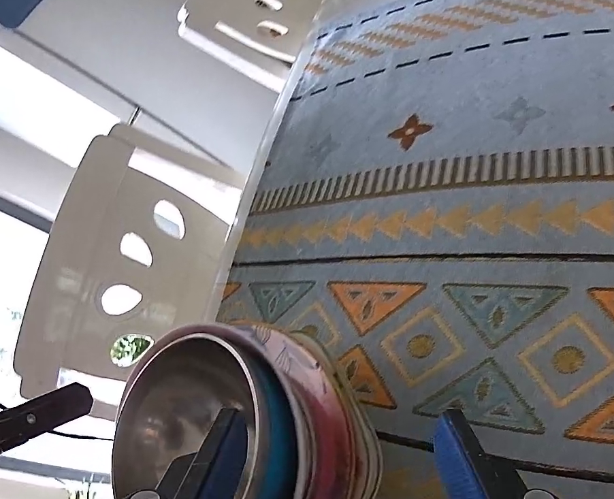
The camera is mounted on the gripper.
What's the range from the camera to the point at (425, 237), in centimeters? Digits only.
29.6

Where in the image can you see a plate? (Use "missing" if it's out of view.)
(360, 476)

